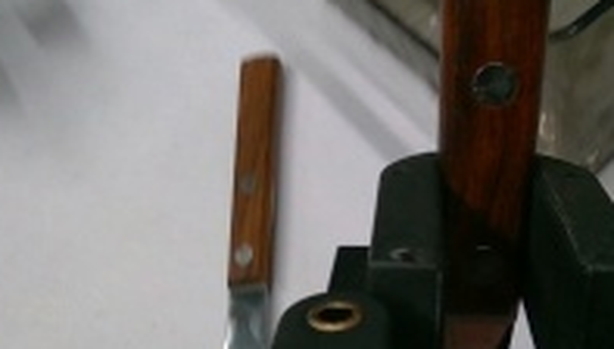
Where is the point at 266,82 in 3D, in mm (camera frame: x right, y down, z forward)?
(-15, -36, 268)

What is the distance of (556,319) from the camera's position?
0.077 metres

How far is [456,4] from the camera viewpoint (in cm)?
7.9

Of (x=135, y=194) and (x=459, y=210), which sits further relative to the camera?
(x=135, y=194)

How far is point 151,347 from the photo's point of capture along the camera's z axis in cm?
23.5

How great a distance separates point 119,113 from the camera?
0.992ft

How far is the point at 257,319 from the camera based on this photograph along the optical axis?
0.723 ft

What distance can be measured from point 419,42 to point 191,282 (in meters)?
0.113

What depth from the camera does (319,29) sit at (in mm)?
288

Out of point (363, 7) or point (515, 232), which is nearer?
point (515, 232)

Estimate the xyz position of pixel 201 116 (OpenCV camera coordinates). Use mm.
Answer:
(-41, -23, 284)

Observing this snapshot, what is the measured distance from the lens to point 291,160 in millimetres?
256

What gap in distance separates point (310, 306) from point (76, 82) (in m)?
0.277

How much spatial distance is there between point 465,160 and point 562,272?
0.76 inches

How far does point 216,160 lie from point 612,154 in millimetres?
146

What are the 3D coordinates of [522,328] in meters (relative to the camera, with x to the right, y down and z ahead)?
(0.063, 0.045, 0.192)

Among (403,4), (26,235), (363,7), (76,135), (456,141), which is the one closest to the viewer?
(456,141)

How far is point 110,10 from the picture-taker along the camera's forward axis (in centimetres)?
34.4

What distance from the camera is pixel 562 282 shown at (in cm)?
7.5

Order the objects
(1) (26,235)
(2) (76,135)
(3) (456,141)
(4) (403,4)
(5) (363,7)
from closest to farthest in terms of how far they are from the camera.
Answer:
(3) (456,141), (4) (403,4), (5) (363,7), (1) (26,235), (2) (76,135)

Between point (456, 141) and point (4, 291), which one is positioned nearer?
point (456, 141)

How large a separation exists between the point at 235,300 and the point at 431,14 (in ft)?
0.368

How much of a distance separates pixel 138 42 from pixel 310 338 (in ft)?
0.917
